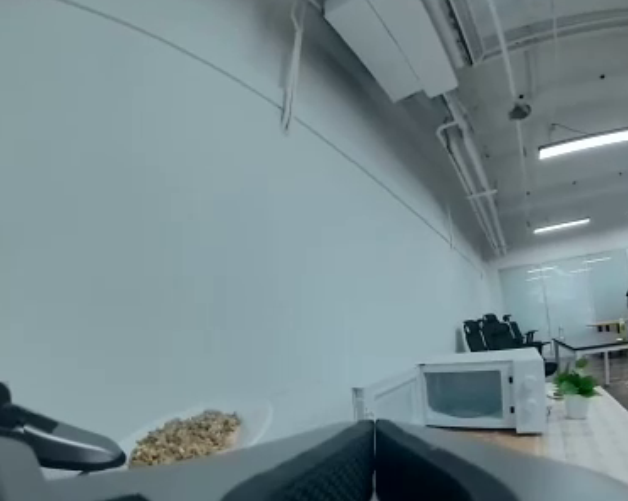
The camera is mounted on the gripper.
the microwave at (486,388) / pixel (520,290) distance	5.81 m
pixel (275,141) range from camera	1.08 m
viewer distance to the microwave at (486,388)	0.64 m
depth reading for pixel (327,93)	1.54 m
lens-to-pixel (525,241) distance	4.77 m
